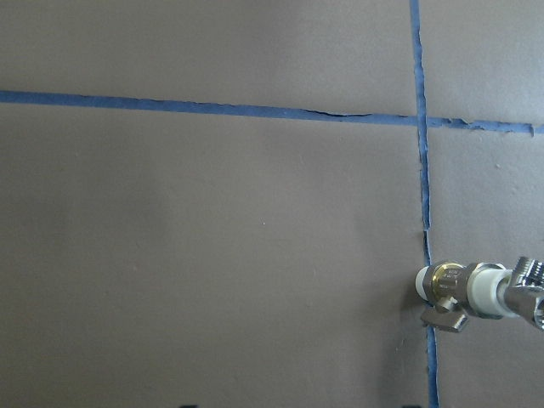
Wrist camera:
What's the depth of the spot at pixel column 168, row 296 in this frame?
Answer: 32.2cm
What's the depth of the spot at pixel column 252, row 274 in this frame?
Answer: 33.7cm
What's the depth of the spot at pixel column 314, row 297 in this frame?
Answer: 34.5cm
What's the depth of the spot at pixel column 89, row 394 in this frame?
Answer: 30.2cm
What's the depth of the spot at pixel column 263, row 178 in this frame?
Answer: 34.8cm
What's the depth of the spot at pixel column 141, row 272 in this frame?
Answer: 32.0cm
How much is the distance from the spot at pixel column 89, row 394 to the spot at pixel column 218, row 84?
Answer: 27.3cm
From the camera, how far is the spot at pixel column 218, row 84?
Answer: 35.0cm
